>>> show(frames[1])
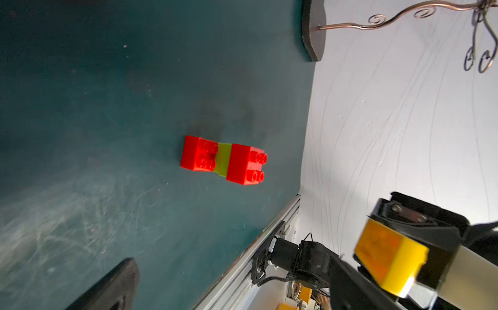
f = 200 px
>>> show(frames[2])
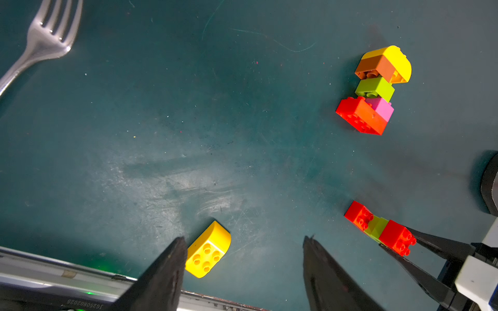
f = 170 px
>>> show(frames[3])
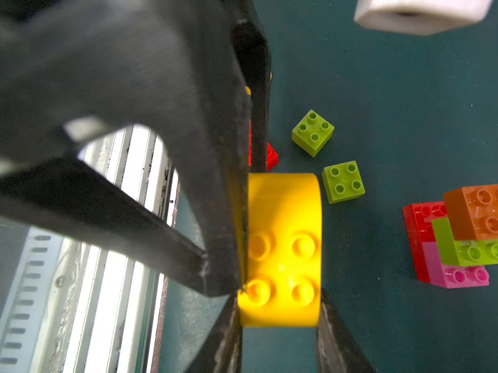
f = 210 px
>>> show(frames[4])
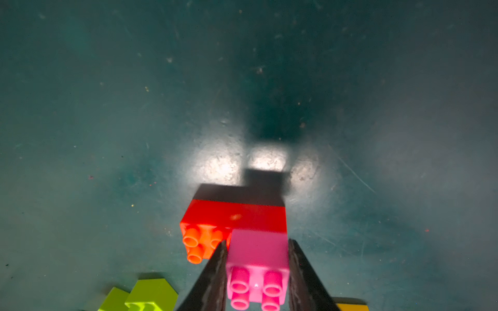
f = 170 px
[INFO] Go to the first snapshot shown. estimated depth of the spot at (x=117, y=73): 13.2 centimetres
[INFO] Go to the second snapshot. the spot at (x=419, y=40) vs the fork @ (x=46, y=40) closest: the fork @ (x=46, y=40)
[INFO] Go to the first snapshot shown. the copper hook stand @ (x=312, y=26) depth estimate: 47.3 centimetres
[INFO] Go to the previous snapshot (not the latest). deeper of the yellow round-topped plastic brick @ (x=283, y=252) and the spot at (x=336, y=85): the spot at (x=336, y=85)
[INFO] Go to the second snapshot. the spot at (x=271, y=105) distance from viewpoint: 21.7 centimetres
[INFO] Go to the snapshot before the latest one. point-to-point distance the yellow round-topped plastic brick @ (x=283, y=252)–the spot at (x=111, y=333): 22.0 centimetres
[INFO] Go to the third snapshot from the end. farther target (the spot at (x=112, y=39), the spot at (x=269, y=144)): the spot at (x=269, y=144)
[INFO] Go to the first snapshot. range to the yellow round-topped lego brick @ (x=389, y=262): 13.3 centimetres
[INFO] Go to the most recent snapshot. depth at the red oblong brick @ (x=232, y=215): 11.0 centimetres
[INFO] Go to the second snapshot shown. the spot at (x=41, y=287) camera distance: 17.3 centimetres
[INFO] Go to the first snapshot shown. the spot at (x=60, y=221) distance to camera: 11.4 centimetres
